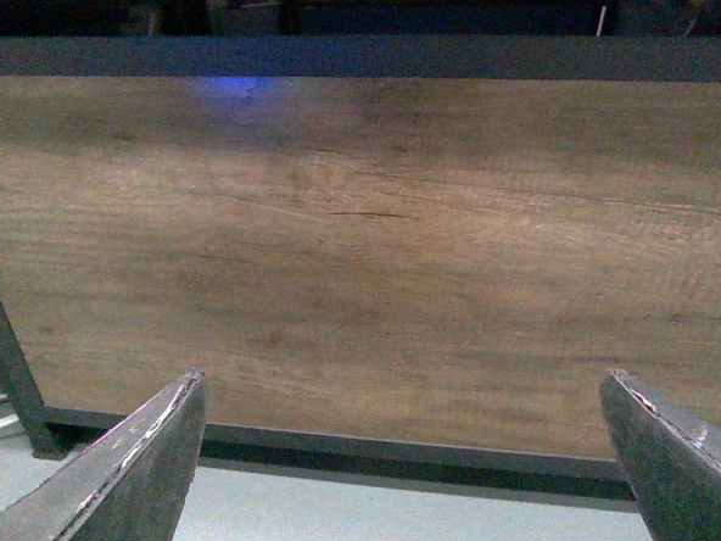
When you look at this photo, can you tell me which of the two, the spot at (314, 374) or the wood panel @ (362, 249), is positioned farther away from the camera that took it?
=> The spot at (314, 374)
Please give distance of the wood panel @ (362, 249) from the spot at (387, 425).
=> Roughly 24.9 centimeters
Can you measure the spot at (569, 371) to the spot at (38, 160)?
=> Roughly 57.9 centimeters
Which one is more distant from the lens: the spot at (652, 173) or the spot at (387, 425)?
=> The spot at (387, 425)
The spot at (167, 536) is how far from the camera?
=> Roughly 8.5 centimeters
Who's farther from the camera here, the spot at (569, 371) or the spot at (403, 188)?
=> The spot at (569, 371)
Tell me the distance from the camera to the spot at (38, 160).
=> Roughly 47.0 centimeters
Estimate the true distance between the spot at (403, 188) and the spot at (652, 173).
=> Roughly 20.9 centimeters
